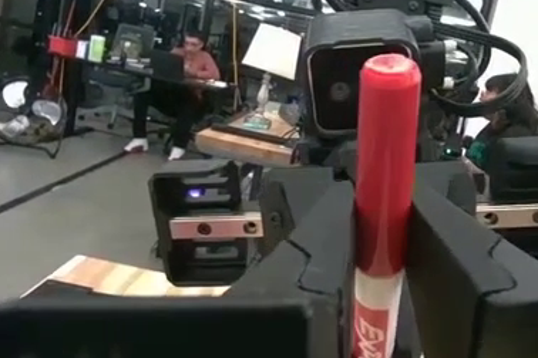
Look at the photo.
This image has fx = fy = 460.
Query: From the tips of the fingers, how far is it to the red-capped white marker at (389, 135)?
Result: 0.033 meters
